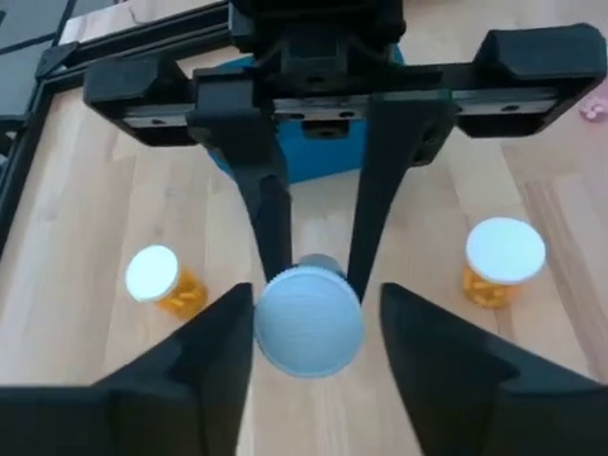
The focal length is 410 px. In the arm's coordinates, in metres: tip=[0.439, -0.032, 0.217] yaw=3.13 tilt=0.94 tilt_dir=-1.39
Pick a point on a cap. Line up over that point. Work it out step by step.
Cap: pixel (308, 326)
Spot straight below the gripper: (320, 303)
Offset right in the picture ~ -0.003 m
Offset up in the picture ~ -0.007 m
Picture right, in the arm's axes = (cos(yaw), sin(yaw)) = (cos(3.13), sin(3.13)) = (-1.000, 0.012)
Picture up, in the arm's axes = (-sin(yaw), cos(yaw)) = (-0.012, -1.000)
Move = offset right * picture right + offset up * picture up = -0.003 * (-1.000, 0.012) + (-0.007) * (-0.012, -1.000) = (0.003, 0.007) m
Target = tip + move = (0.439, -0.032) + (0.003, 0.007) = (0.442, -0.025) m
Length of the move = sqrt(0.003**2 + 0.007**2) = 0.008 m
Lined up to begin with (within 0.02 m)? 0.008 < 0.02, so yes
